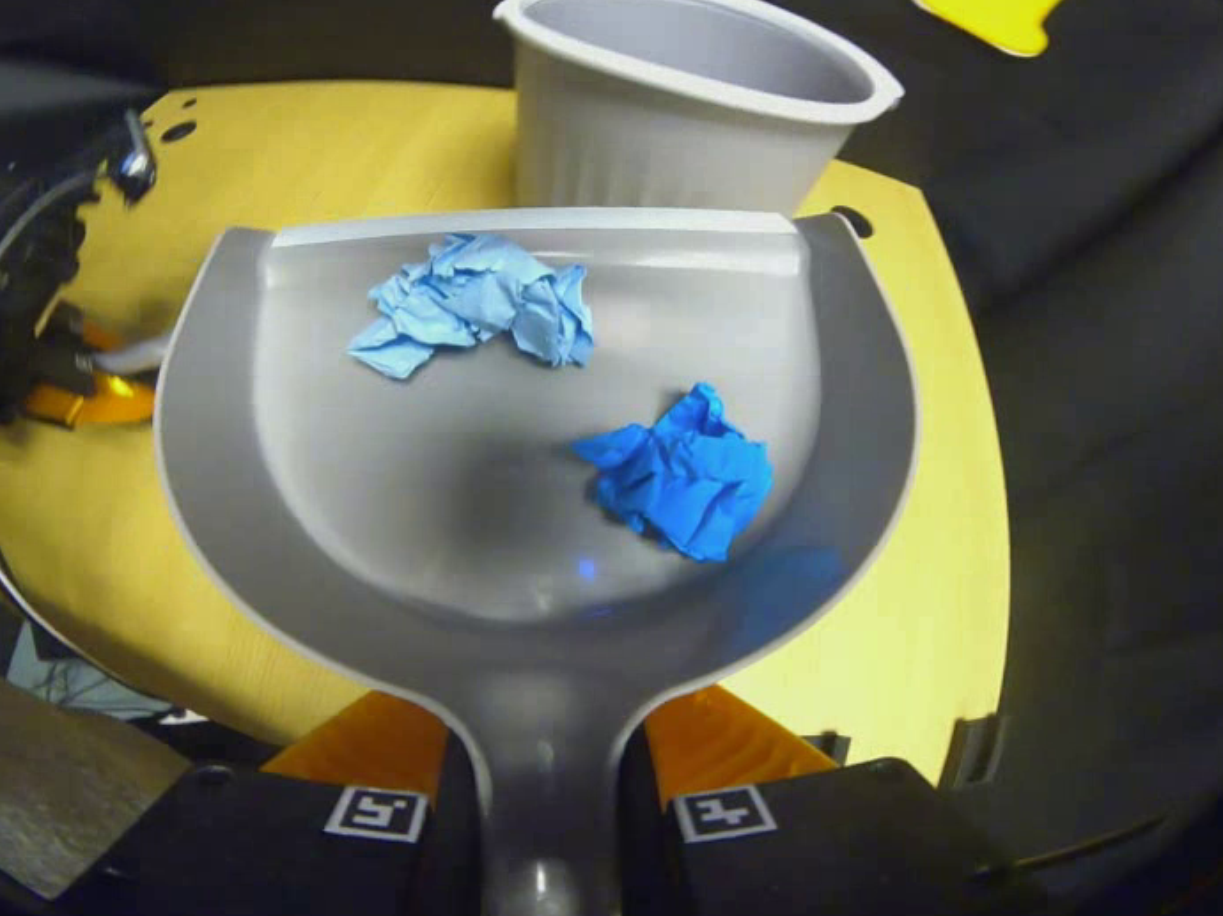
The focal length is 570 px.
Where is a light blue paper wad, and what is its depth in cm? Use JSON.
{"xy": [472, 298], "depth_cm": 17.0}
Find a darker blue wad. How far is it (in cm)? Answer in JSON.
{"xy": [683, 472], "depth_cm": 15.3}
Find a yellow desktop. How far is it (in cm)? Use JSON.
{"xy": [927, 585], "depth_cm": 28.0}
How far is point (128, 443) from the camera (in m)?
0.293
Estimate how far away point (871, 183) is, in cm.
47.5
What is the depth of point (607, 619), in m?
0.144
